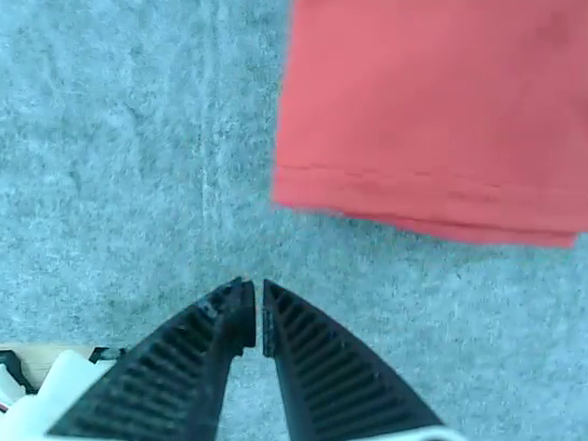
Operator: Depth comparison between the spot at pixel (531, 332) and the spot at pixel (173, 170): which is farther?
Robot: spot at pixel (531, 332)
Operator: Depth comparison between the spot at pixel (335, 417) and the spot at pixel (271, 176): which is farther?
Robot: spot at pixel (271, 176)
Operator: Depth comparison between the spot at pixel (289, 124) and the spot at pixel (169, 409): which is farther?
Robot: spot at pixel (289, 124)
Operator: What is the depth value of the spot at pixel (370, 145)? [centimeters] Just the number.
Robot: 23.4
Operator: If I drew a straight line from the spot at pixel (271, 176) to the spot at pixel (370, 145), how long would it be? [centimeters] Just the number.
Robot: 5.5
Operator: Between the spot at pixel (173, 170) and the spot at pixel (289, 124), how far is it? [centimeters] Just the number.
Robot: 6.3
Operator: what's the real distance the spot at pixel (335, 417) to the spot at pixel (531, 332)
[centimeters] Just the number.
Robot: 27.0
